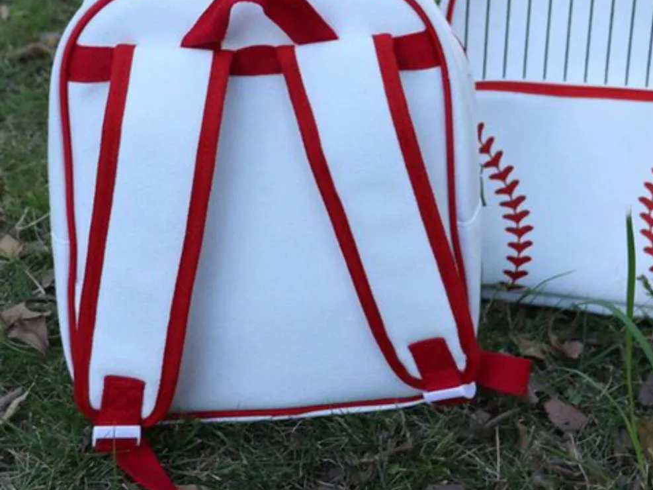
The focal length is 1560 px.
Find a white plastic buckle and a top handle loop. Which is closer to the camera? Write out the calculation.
White plastic buckle: at (450, 394), depth ≈ 106.9 cm
Top handle loop: at (271, 5), depth ≈ 96.7 cm
Depths: 96.7 < 106.9
Closer: top handle loop
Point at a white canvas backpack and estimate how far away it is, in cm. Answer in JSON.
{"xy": [262, 185], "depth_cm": 101.3}
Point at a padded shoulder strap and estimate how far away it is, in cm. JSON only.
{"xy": [149, 251], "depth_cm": 98.8}
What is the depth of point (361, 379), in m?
1.07
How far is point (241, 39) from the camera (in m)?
0.99
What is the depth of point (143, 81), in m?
0.97
